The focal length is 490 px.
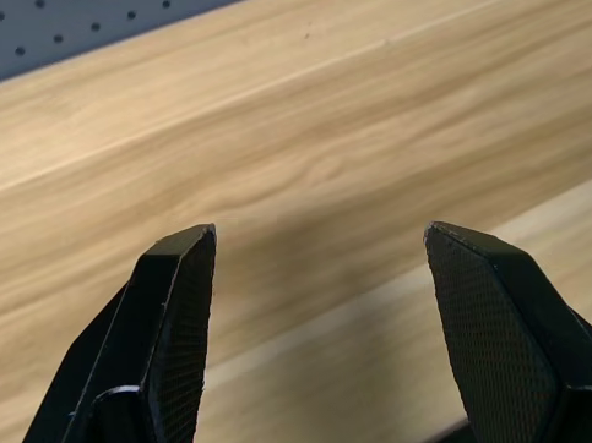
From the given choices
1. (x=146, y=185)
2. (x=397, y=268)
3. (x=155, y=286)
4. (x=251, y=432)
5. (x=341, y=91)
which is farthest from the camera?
(x=341, y=91)

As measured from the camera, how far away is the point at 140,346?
0.213 ft

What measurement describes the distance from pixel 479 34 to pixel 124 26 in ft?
0.753

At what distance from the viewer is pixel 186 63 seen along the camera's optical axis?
29.4 cm

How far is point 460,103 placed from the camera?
25.1 cm

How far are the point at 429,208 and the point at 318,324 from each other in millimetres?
72

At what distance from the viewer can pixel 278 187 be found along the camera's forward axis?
8.84 inches

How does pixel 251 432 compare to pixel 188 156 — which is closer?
pixel 251 432

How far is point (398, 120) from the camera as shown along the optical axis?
0.808 ft

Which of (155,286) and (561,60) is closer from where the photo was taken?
(155,286)

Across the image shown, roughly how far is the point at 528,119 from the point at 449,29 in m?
0.088

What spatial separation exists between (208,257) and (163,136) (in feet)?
0.555

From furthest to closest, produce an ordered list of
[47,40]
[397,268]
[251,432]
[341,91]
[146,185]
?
[47,40] → [341,91] → [146,185] → [397,268] → [251,432]

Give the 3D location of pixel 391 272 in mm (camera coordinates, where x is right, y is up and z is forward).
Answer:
(37, -20, 192)

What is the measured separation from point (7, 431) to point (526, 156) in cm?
23.7

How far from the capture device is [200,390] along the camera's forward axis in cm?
8.4

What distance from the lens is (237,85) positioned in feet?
0.904

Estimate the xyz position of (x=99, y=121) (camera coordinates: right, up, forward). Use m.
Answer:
(-0.110, 0.056, 0.265)

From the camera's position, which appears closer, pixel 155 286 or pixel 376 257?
pixel 155 286

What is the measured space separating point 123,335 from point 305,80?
230mm

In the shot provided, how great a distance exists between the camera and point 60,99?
11.06 inches

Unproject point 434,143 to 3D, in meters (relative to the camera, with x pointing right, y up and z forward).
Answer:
(0.067, 0.038, 0.235)

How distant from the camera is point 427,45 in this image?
28.5 cm
